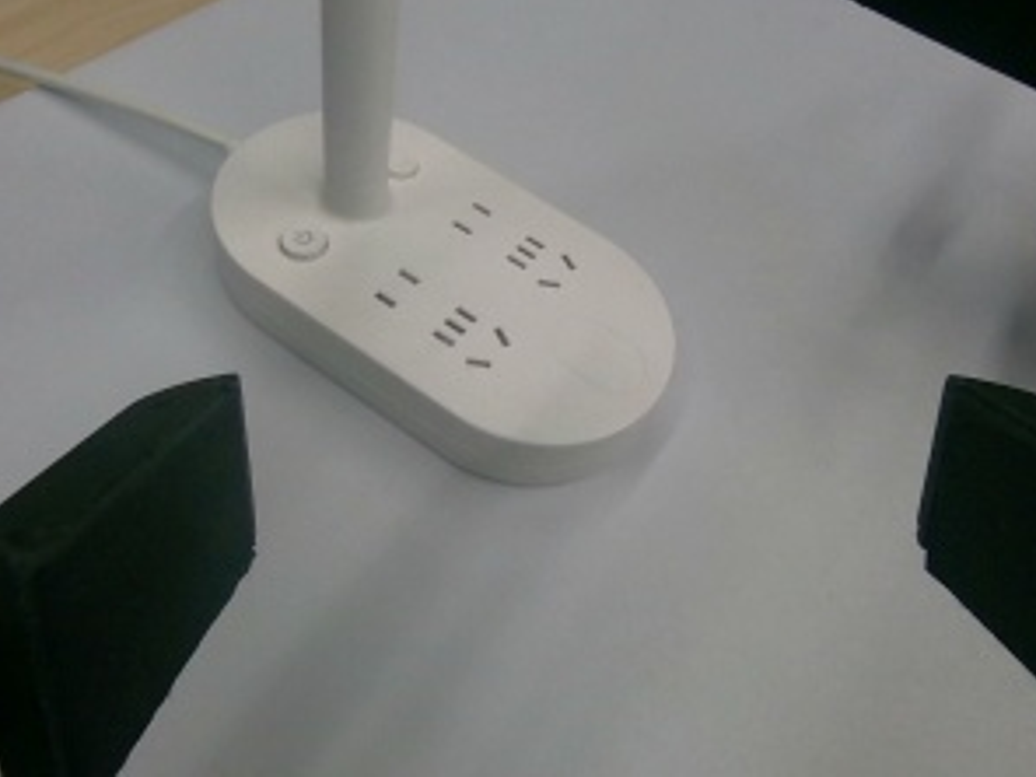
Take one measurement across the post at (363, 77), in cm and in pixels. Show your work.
True size ≈ 2.0 cm
Opposite edges: (323, 77), (393, 77)
Size in the image = 393 - 323 = 70 px
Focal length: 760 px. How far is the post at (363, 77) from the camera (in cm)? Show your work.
Depth = focal length · true size / size in the image = 760 · 2.0 / 70 = 21.7 cm
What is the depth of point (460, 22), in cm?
39.9
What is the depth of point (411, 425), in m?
0.255
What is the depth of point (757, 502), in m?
0.272
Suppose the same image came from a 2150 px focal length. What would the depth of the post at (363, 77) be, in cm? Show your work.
Depth = focal length · true size / size in the image = 2150 · 2.0 / 70 = 61.4 cm
